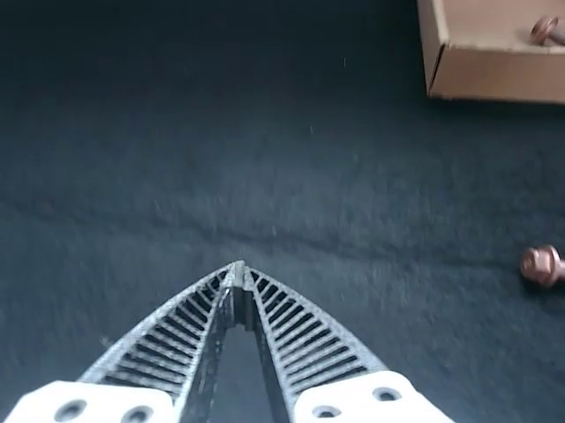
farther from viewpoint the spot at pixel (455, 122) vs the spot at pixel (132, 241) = spot at pixel (455, 122)
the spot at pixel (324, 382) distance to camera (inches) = 3.2
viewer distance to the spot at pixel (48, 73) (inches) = 13.8
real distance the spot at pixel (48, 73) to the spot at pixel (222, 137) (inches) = 7.0
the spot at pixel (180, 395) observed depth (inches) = 3.1
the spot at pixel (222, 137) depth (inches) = 12.0
